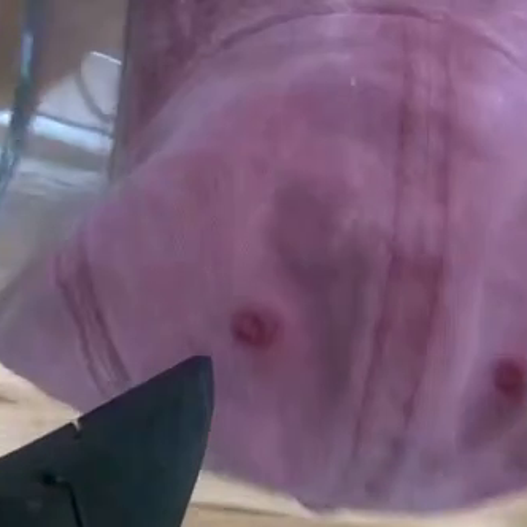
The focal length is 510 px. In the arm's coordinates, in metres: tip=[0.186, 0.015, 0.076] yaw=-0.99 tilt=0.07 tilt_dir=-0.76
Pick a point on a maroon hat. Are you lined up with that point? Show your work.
Maroon hat: at (345, 237)
Spot straight below the gripper: (366, 319)
Error right in the picture: about -0.005 m
Error up in the picture: about 0.021 m
Picture right, in the arm's axes = (cos(yaw), sin(yaw)) = (cos(-0.99), sin(-0.99)) = (0.549, -0.836)
Picture up, in the arm's axes = (-sin(yaw), cos(yaw)) = (0.836, 0.549)
Move = error right * picture right + error up * picture up = -0.005 * (0.549, -0.836) + 0.021 * (0.836, 0.549) = (0.015, 0.016) m
Target = tip + move = (0.186, 0.015) + (0.015, 0.016) = (0.201, 0.031) m
Distance to move = sqrt(0.015^2 + 0.016^2) = 0.022 m
Lined up (within 0.02 m)? 0.022 >= 0.02, so no
